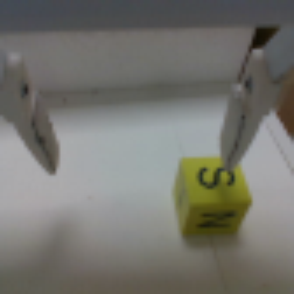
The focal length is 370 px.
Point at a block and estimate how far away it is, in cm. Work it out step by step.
Position in the image: (211, 197)
Opposite edges: (211, 159), (211, 232)
Size in pixels = 232 − 159 = 73 px
True size ≈ 4.1 cm
Depth = focal length × true size ÷ size in pixels = 370 × 4.1 ÷ 73 = 20.8 cm
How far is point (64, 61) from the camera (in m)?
0.26
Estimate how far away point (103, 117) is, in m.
0.27
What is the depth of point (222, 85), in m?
0.30
